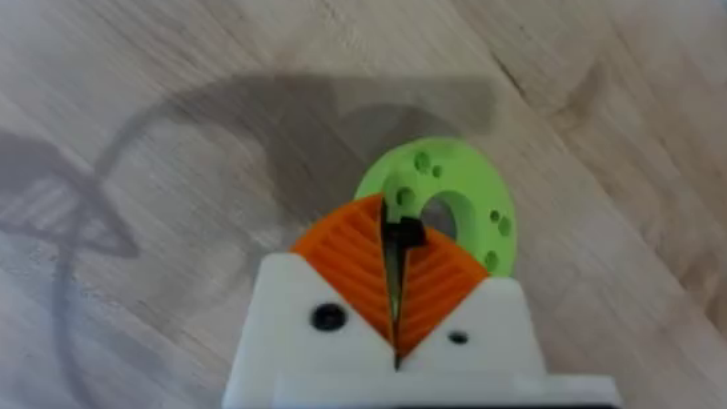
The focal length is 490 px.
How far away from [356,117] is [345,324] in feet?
0.446

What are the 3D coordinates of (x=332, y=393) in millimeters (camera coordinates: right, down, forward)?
(-7, 42, 110)

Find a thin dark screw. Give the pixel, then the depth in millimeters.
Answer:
(405, 235), 184 millimeters

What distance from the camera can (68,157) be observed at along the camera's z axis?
0.232 metres

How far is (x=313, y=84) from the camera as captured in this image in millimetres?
245

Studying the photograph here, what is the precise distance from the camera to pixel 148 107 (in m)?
0.233

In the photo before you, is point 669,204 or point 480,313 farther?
point 669,204

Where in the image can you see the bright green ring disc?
(490, 209)

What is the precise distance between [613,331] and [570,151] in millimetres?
126

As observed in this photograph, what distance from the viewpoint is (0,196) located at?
0.230 m

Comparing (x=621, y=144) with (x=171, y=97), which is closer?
(x=171, y=97)

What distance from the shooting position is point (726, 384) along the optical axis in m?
0.341

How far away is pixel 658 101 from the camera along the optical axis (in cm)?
28.5

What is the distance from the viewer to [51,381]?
253 millimetres

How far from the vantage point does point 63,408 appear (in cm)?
25.6

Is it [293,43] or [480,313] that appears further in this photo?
[293,43]

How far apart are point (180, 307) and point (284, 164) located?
0.299 feet

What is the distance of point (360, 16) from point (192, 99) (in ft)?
0.300

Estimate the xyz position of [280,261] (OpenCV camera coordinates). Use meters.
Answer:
(-0.028, 0.019, 0.167)
